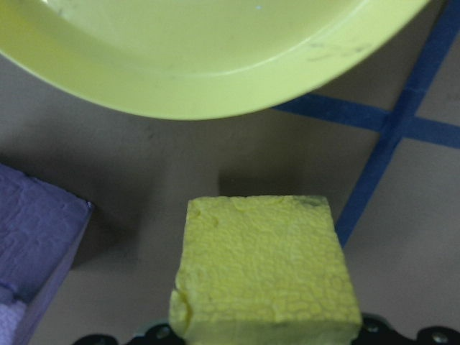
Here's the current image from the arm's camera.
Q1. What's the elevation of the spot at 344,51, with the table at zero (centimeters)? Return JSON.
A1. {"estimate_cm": 1.6}

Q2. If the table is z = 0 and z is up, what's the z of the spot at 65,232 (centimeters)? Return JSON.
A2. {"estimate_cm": 2.4}

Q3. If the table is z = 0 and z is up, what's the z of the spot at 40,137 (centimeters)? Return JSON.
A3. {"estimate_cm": 0.0}

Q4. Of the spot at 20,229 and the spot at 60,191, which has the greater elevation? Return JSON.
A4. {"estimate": "spot at 20,229"}

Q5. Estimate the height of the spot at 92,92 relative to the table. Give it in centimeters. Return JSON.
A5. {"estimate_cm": 2.0}

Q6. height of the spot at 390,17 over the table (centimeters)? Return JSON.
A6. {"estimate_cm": 1.6}

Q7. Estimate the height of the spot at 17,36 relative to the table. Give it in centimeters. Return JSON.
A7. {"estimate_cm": 1.6}

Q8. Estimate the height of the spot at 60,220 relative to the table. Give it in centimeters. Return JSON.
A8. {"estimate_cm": 1.9}

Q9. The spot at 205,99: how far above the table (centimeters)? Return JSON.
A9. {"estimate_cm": 1.5}

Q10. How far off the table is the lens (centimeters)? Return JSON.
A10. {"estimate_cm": 13.3}

